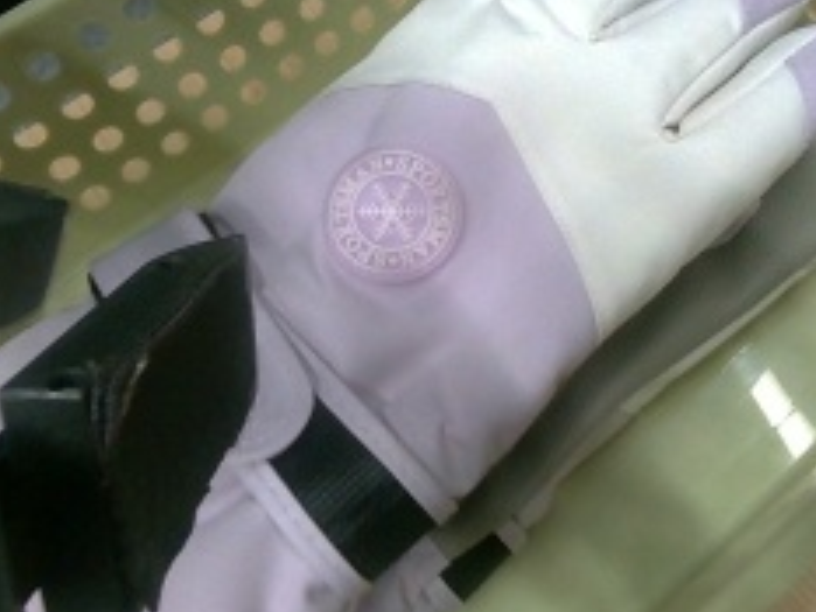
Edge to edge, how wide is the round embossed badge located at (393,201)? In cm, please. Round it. 3 centimetres.
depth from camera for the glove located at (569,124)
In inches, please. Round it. 7 inches.
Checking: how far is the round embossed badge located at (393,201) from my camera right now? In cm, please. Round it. 16 centimetres.
